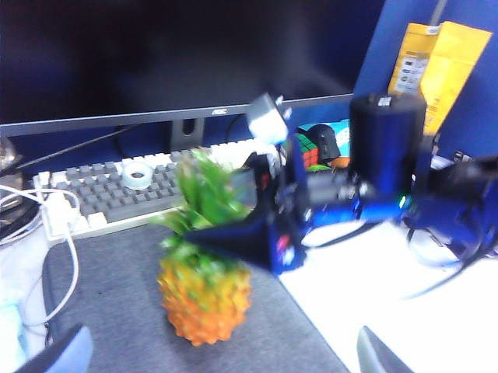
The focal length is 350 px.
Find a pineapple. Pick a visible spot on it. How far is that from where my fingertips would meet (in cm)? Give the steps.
Where the fingertips would meet: pixel (221, 328), depth ≈ 9.5 cm
Pineapple: pixel (205, 287), depth ≈ 34.3 cm
Ahead = object depth - fingertip depth = 34.3 - 9.5 = 24.8 cm
Right of the fingertips ≈ -4.0 cm
Down from the fingertips ≈ 5.9 cm
Total distance = √(ahead² + right² + down²) = √(24.8² + (-4.0)² + 5.9²) = 25.8 cm
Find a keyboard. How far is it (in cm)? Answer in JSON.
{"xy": [111, 207], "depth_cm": 53.5}
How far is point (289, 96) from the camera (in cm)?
61.0
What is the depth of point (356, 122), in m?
0.298
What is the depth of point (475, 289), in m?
0.574
